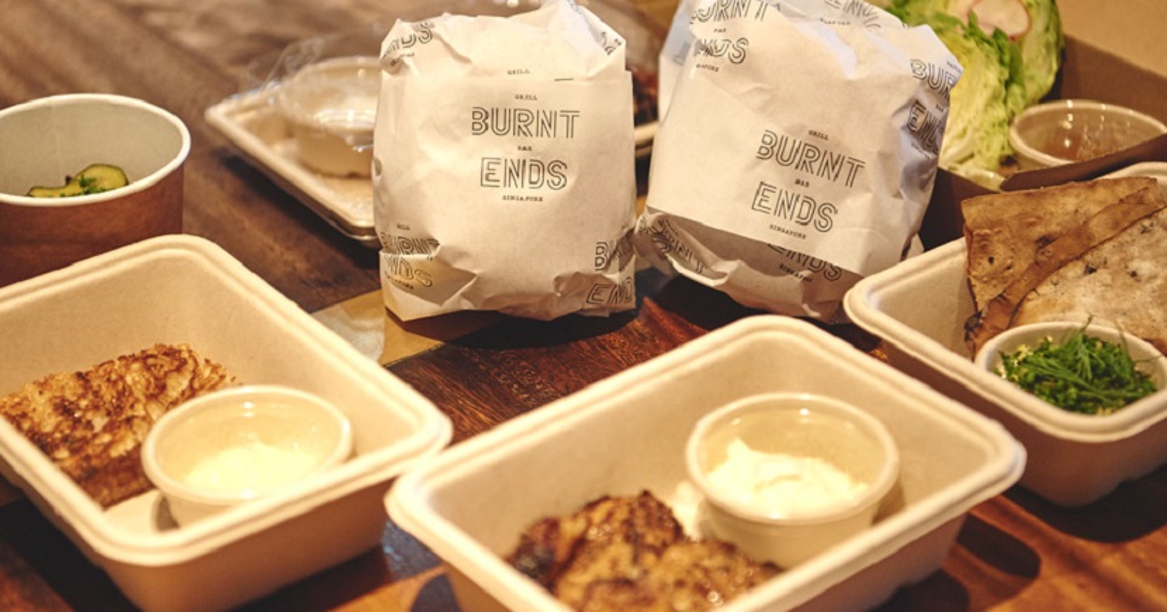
Question: Hey, how wide's the plastic container located at 797,472? Report lengths in millimetres. Answer in a sentence.
Answer: For the plastic container located at 797,472, the width is 73 mm.

Question: Where along the depth axis is the green leafy vegetable located at 1079,373, counting from the camera? Report lengths in millimetres. Answer in a sentence.
Answer: Judging by eye, the green leafy vegetable located at 1079,373 is 744 mm from the camera.

Question: The sliced pickle — real length? Report lengths in millimetres. Answer in a sentence.
Answer: Along its longest axis, the sliced pickle measures 42 mm.

Question: how long is the green leafy vegetable located at 1079,373
Report lengths in millimetres. Answer in a sentence.
Answer: The span of the green leafy vegetable located at 1079,373 along its longest direction is 58 mm.

